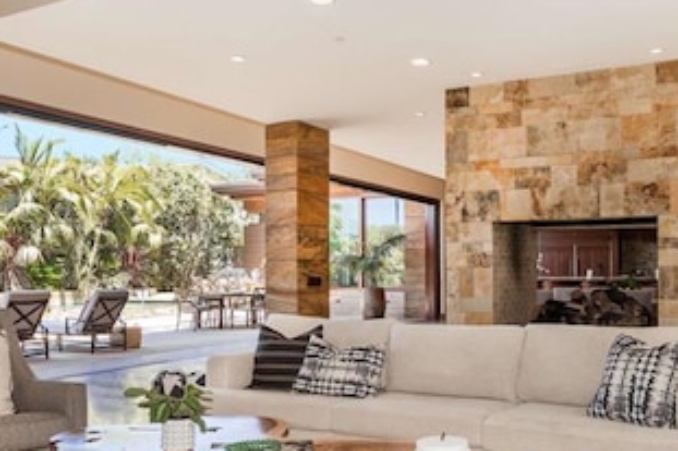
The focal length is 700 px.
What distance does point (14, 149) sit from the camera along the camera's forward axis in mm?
11414

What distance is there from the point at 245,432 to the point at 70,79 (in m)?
4.31

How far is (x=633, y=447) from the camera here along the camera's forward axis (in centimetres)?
272

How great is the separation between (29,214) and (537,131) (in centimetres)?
824

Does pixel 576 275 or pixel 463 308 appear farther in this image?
pixel 576 275

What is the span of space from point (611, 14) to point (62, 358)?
7566 millimetres

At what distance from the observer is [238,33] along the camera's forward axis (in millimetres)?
5044

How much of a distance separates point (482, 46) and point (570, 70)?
3.39 feet

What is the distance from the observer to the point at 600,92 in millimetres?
5737

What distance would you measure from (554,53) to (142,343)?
25.4 ft

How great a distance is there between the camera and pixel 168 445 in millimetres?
2415

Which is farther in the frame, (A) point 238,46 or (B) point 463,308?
(B) point 463,308

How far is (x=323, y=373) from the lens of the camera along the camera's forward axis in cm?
371

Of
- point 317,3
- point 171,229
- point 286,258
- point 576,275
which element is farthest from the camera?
point 171,229

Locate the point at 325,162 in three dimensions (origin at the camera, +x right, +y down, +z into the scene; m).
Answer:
(-0.12, -0.70, 8.05)

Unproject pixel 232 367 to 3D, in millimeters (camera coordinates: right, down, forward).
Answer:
(-599, 814, 4017)

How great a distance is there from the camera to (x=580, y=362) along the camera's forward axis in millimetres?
3321

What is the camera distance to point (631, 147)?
560 centimetres

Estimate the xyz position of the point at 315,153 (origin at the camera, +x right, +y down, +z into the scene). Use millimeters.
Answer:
(-241, -778, 7869)

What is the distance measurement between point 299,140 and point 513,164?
2.53 meters

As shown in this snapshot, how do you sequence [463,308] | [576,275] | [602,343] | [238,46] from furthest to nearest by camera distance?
[576,275], [463,308], [238,46], [602,343]

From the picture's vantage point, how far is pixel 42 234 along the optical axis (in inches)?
449

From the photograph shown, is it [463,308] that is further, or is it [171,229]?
[171,229]
